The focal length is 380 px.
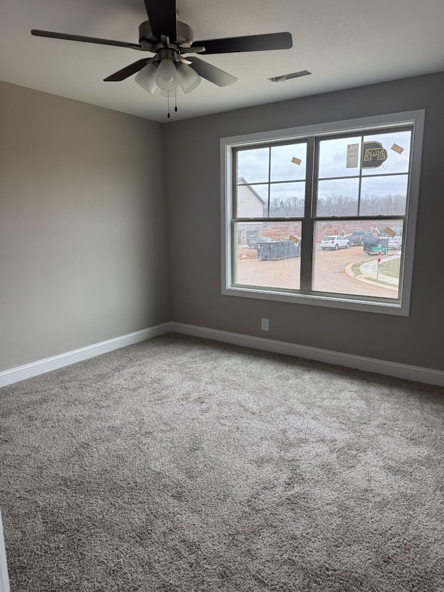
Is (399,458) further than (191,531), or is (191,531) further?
(399,458)

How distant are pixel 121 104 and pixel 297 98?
175 cm

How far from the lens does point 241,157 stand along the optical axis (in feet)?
14.0

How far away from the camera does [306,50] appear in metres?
2.61

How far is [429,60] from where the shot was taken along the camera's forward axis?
2779mm

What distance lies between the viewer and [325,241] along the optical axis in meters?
3.83

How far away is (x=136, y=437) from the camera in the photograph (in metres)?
2.59

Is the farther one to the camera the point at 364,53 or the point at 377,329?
the point at 377,329

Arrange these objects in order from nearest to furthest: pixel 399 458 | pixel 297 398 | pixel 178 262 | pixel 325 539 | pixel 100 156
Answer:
1. pixel 325 539
2. pixel 399 458
3. pixel 297 398
4. pixel 100 156
5. pixel 178 262

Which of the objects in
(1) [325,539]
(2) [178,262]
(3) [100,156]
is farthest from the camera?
(2) [178,262]

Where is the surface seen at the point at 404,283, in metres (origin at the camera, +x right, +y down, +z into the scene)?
(1.61, -0.11, 3.39)

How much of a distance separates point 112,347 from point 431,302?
129 inches

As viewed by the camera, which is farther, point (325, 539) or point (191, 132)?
point (191, 132)

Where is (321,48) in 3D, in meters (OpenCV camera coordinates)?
(0.67, -1.67, 2.58)

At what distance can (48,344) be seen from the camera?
12.3 feet

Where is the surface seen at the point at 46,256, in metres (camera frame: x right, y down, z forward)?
(-1.67, -0.38, 3.64)

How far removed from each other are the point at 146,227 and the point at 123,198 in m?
0.47

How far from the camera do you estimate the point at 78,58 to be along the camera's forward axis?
8.86ft

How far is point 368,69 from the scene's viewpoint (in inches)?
116

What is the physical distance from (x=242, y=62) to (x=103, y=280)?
2.53 meters

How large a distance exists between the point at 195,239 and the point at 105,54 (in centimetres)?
231

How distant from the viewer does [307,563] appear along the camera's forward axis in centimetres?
163

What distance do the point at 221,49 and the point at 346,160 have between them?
1922 mm
